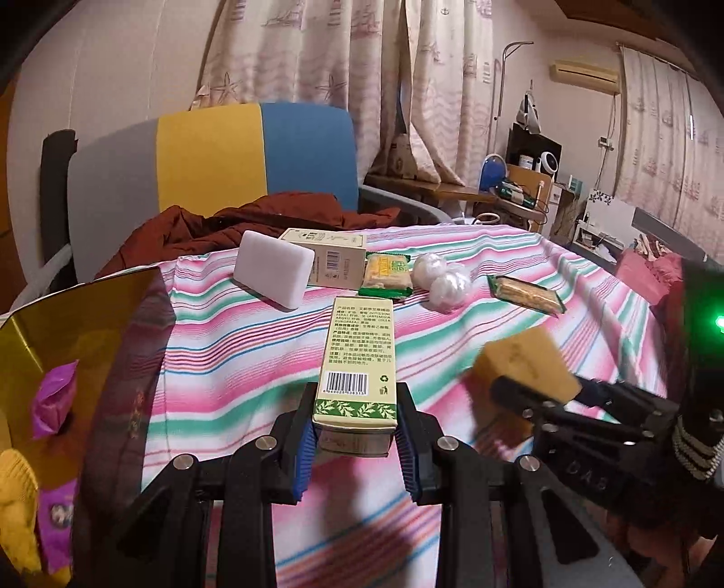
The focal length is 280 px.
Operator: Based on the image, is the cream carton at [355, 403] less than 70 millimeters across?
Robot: yep
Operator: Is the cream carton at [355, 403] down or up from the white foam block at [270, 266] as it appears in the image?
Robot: down
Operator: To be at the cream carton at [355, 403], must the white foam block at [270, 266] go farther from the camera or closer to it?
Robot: closer
